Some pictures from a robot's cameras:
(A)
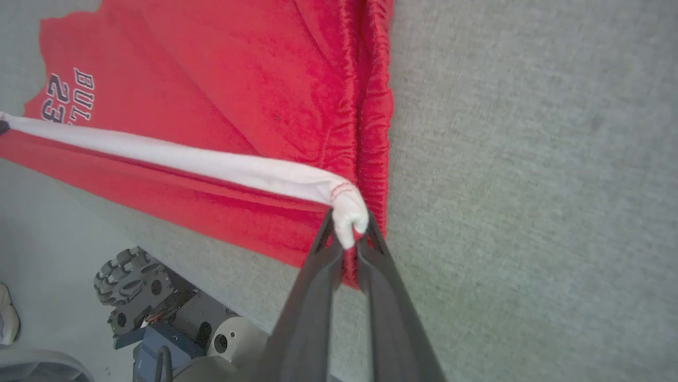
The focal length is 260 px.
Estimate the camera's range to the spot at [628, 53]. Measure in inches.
approx. 3.5 in
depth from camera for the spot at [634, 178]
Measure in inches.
approx. 3.2 in
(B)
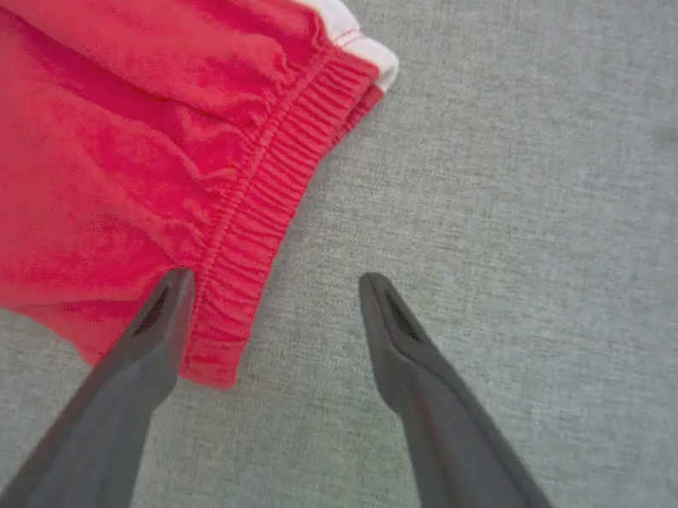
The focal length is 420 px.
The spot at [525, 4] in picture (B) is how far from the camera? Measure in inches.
approx. 5.6 in
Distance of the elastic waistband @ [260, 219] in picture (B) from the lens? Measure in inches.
approx. 4.7 in
